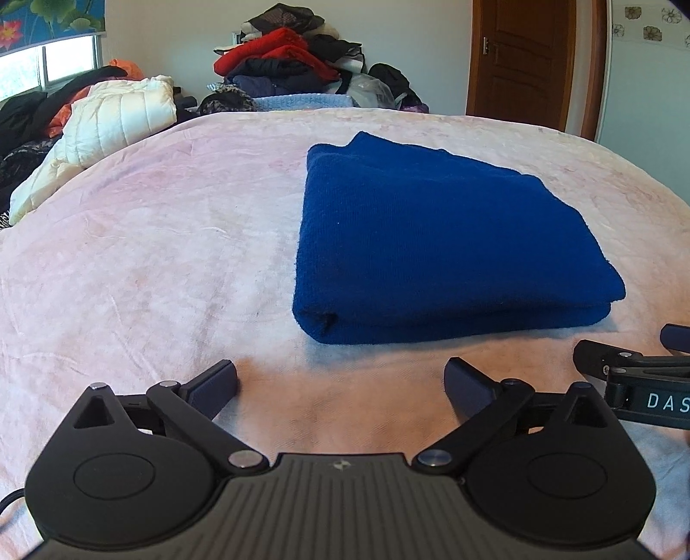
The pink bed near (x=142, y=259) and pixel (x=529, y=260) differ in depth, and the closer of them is pixel (x=529, y=260).
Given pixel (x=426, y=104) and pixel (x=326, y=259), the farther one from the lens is pixel (x=426, y=104).
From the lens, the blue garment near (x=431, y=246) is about 13.9 centimeters away.
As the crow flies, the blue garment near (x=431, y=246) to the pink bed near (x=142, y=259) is 16.7 centimeters.
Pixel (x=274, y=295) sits 15.9 centimeters from the camera.
